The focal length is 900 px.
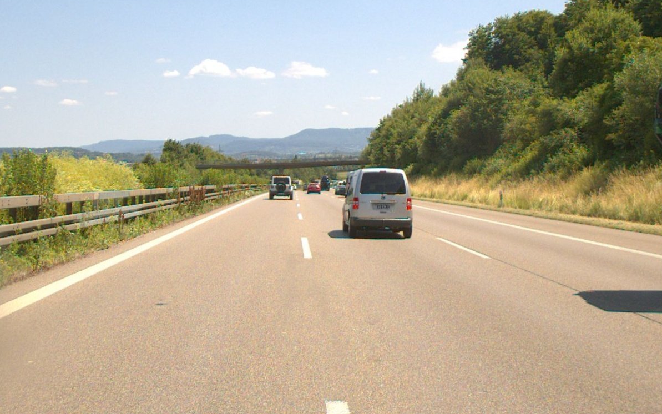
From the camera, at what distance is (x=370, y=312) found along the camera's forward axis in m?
10.5

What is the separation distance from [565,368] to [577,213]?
109ft

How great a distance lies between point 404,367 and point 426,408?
4.26 ft

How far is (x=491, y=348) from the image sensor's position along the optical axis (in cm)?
831

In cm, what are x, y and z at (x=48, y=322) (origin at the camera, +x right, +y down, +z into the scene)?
(-298, 116, 940)

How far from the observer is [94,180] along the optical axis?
947 inches

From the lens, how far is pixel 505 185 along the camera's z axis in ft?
207

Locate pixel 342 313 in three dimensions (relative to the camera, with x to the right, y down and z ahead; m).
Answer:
(0.13, 1.17, 10.33)

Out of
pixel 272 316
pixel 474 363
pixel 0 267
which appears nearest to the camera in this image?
pixel 474 363

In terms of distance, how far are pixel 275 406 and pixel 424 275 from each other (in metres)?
8.79

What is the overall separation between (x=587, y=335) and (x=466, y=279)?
495 centimetres

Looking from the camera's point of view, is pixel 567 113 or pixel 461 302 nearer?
pixel 461 302

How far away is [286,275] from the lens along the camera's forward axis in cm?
1435

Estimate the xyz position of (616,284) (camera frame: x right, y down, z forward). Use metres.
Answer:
(4.30, 1.11, 13.78)

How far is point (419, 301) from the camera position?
11474mm

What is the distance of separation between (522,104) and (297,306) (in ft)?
238

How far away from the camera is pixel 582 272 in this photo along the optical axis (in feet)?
51.0

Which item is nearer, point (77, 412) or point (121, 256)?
point (77, 412)

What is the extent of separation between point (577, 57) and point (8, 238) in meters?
54.5

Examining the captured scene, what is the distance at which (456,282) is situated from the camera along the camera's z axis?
1362 centimetres

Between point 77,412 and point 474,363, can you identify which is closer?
point 77,412

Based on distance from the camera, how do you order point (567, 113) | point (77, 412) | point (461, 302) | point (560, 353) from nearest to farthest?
point (77, 412)
point (560, 353)
point (461, 302)
point (567, 113)

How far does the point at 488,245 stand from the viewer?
21.4m
